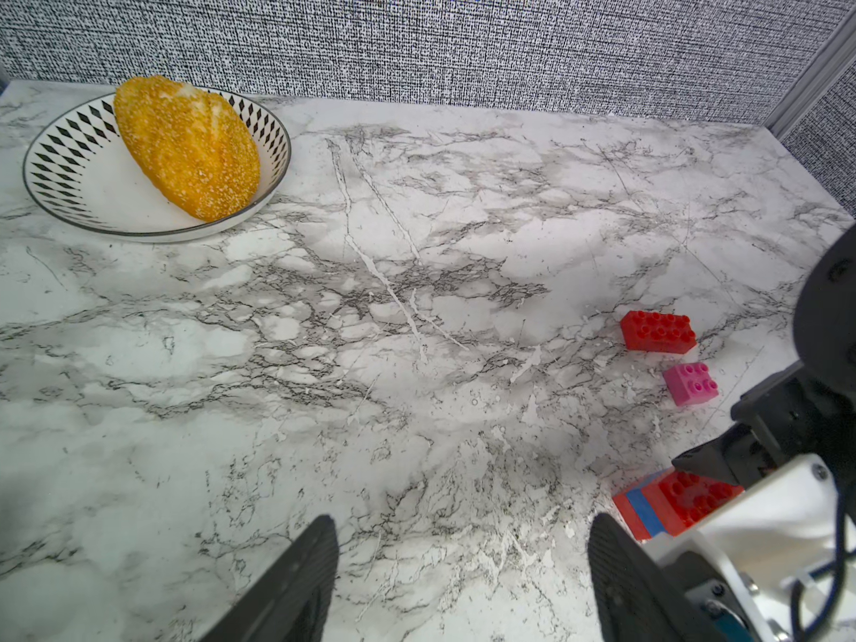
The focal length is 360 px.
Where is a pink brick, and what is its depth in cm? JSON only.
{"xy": [690, 384], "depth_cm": 31.2}
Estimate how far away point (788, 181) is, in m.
0.552
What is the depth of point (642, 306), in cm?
37.4
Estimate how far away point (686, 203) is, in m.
0.478
